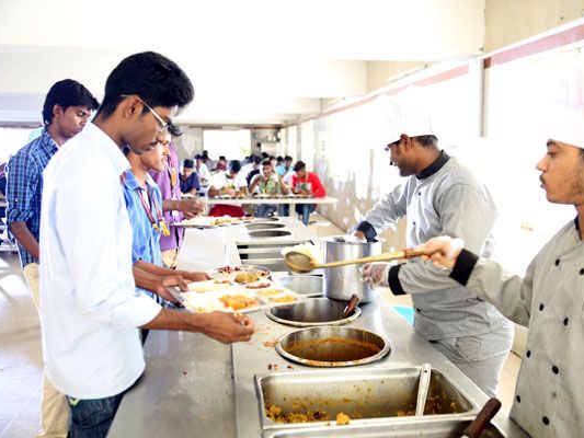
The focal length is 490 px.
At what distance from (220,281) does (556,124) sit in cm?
129

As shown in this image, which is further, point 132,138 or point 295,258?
point 295,258

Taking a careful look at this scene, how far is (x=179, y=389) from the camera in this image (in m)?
1.36

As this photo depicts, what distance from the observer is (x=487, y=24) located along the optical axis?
13.1ft

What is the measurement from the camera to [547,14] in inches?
125

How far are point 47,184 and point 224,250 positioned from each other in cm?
196

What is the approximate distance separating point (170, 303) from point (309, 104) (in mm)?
9158

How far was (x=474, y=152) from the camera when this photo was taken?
154 inches

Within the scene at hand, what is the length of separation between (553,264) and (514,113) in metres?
2.97

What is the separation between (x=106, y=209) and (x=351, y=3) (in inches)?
137

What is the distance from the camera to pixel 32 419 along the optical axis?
9.25 feet

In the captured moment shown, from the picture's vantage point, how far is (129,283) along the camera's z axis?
1252 millimetres

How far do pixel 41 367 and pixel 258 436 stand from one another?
306 cm

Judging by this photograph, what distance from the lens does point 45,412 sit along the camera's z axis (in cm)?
241

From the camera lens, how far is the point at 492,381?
1.86 m

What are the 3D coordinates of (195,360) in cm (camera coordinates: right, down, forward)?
(-30, 45, 155)

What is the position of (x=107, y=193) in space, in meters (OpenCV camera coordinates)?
(-0.44, -0.06, 1.19)

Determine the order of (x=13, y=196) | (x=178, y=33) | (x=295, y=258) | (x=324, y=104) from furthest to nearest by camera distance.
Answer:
(x=324, y=104) > (x=178, y=33) > (x=13, y=196) > (x=295, y=258)

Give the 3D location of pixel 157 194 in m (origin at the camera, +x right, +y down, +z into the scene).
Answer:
(-0.78, -0.14, 2.86)

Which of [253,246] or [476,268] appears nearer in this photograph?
[476,268]

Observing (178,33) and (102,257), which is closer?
(102,257)

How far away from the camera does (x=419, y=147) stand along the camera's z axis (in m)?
1.97

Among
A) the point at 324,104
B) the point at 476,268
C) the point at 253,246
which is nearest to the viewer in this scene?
the point at 476,268
